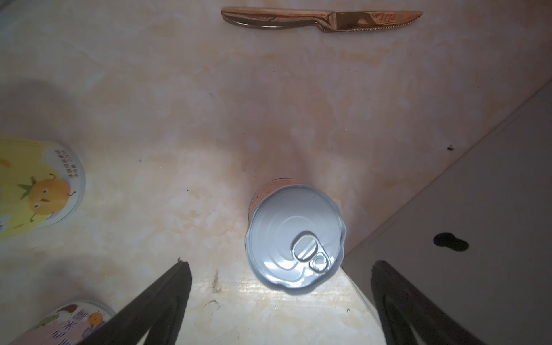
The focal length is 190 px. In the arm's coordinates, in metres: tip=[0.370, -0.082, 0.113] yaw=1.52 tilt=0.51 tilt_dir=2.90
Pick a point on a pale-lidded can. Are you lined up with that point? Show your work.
Pale-lidded can: at (296, 231)
Spot straight below the gripper: (270, 243)
Error right in the picture ≈ 0.019 m
Error up in the picture ≈ 0.006 m
Picture right, in the arm's axes = (cos(yaw), sin(yaw)) = (cos(1.52), sin(1.52)) = (0.051, 0.999)
Picture up, in the arm's axes = (-sin(yaw), cos(yaw)) = (-0.999, 0.051)
Move = error right × picture right + error up × picture up = 0.019 × (0.051, 0.999) + 0.006 × (-0.999, 0.051) = (-0.005, 0.019) m
Goal = tip + move = (0.370, -0.082) + (-0.005, 0.019) = (0.365, -0.063) m
Distance to move = √((-0.005)² + 0.019²) = 0.01965 m
Lined up (within 0.02 m)? 0.01965 < 0.02, so yes
